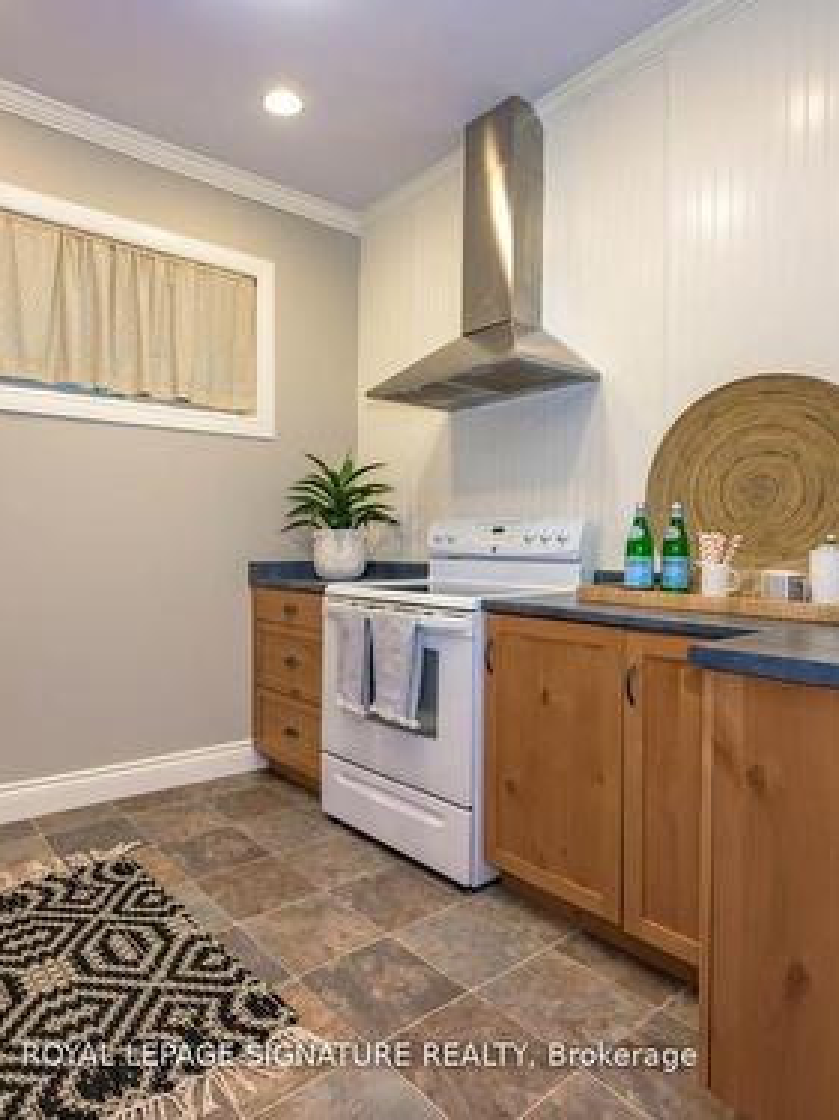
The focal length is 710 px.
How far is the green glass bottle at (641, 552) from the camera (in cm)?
215.8
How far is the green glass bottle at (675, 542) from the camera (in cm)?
208.4
